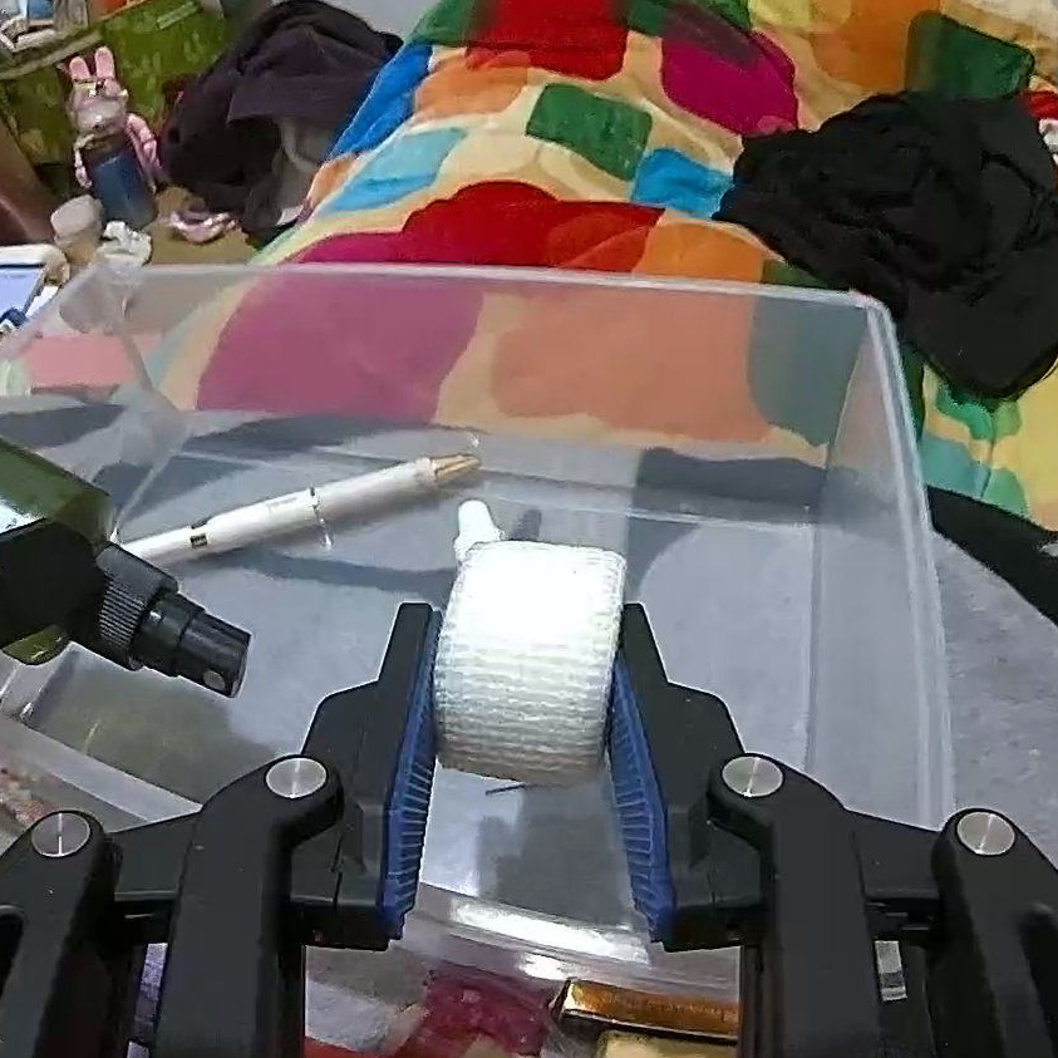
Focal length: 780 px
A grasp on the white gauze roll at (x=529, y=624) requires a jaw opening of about 24 mm.
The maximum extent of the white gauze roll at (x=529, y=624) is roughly 34 mm.
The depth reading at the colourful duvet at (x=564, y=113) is 615 mm.
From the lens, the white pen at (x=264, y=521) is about 230 mm away.
